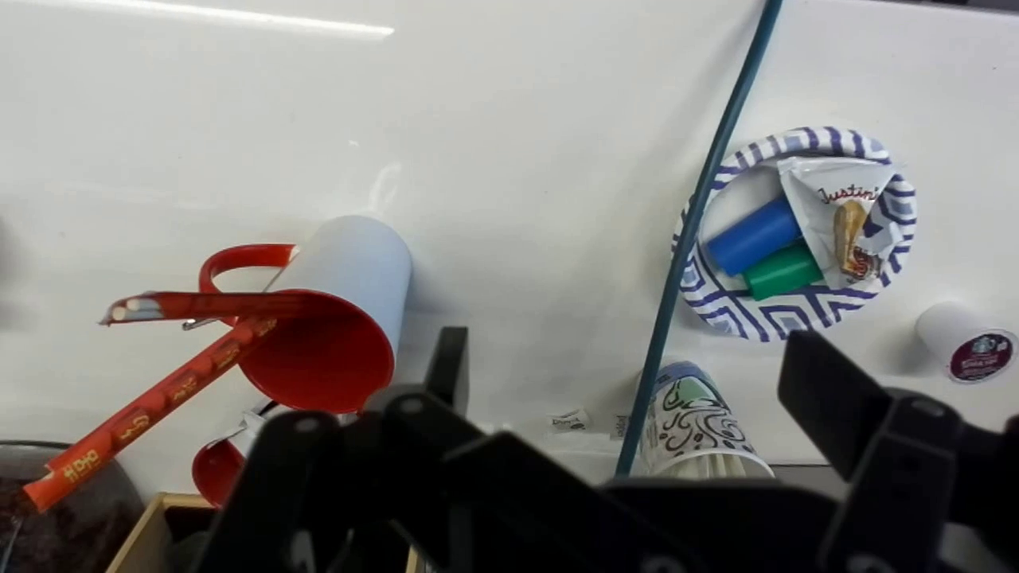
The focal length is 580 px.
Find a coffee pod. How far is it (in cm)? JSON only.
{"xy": [967, 342], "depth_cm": 39.8}
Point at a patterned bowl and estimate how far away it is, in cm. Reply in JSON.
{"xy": [765, 319], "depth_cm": 41.1}
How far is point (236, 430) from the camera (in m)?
0.376
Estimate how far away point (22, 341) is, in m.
0.470
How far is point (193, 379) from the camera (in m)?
0.296
